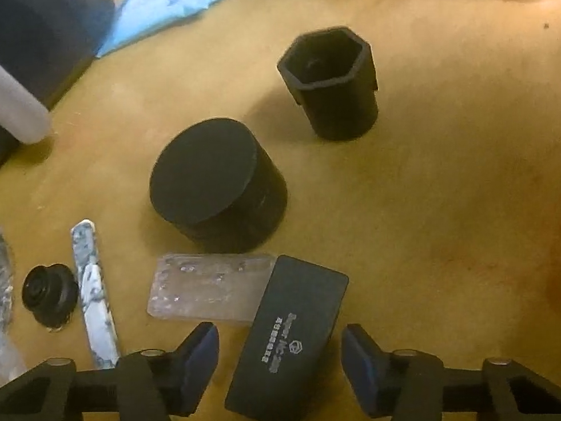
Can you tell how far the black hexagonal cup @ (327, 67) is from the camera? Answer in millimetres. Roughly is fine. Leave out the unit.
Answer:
208
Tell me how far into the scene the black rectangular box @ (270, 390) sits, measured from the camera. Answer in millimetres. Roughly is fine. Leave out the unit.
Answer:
162
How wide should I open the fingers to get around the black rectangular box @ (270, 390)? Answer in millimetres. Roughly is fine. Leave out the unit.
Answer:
30
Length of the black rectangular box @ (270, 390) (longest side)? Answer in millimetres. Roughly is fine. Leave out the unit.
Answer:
68
